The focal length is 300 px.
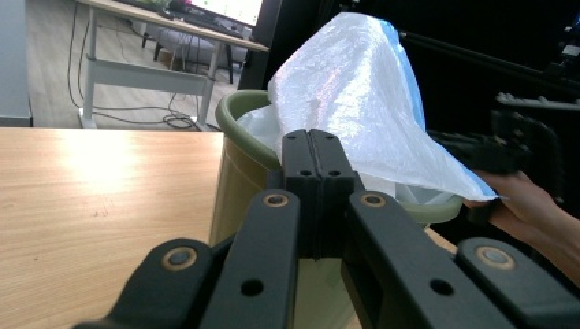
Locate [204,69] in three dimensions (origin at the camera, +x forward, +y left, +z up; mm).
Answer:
(2944, 848, 946)

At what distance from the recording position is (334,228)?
3.55 inches

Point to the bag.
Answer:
[349,89]

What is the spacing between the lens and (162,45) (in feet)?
11.413

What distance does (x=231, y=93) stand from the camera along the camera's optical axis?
262 millimetres

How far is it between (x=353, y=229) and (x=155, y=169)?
466 mm

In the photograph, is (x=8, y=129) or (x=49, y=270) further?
(x=8, y=129)

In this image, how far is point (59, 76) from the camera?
2.188 meters

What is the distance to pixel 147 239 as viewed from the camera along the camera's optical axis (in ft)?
1.137

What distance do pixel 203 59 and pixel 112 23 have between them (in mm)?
2597

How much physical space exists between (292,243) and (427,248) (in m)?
0.027

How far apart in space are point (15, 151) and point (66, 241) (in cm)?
19.8

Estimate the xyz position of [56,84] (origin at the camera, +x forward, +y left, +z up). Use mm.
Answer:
(2050, 1624, 558)

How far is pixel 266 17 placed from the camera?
1.834 m

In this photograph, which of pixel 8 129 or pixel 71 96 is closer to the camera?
pixel 8 129

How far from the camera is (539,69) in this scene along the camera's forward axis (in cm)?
97.8

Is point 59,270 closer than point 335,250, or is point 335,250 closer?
point 335,250

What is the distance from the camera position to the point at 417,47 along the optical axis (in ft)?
4.095
